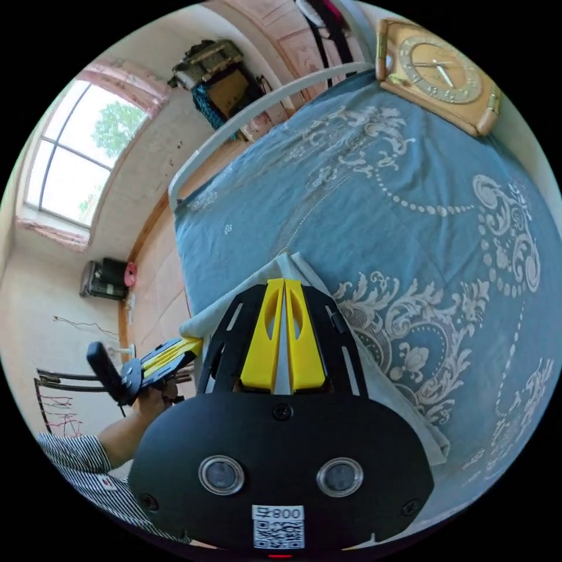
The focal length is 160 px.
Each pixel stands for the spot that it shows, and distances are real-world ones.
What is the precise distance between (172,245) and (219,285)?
264.0 centimetres

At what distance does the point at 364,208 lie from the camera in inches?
14.17

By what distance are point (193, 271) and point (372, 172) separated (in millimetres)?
700

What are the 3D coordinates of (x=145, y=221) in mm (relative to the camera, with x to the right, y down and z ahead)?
(-3550, -1649, 3116)

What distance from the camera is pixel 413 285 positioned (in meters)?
0.29

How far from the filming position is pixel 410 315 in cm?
28.4

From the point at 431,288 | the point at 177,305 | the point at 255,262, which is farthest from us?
the point at 177,305

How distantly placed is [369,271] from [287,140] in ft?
2.01

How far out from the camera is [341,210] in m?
0.39

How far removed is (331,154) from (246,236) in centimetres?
39.5

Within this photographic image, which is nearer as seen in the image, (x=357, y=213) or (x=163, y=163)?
(x=357, y=213)

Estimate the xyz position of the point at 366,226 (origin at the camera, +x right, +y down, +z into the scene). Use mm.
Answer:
(197, -143, 354)

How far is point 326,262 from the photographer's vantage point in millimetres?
384

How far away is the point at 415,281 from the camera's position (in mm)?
288

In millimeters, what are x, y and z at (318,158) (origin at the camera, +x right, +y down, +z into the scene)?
(113, -417, 438)

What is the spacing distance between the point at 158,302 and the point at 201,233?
8.436ft

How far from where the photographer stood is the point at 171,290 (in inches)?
85.90

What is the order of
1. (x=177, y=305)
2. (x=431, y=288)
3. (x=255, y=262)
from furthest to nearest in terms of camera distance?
(x=177, y=305)
(x=255, y=262)
(x=431, y=288)

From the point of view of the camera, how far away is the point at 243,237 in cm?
50.9

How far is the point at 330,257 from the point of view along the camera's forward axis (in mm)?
383

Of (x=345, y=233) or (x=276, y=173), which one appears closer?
(x=345, y=233)

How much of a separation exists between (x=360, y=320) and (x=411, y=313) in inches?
4.57

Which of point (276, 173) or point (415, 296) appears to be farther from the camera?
point (276, 173)
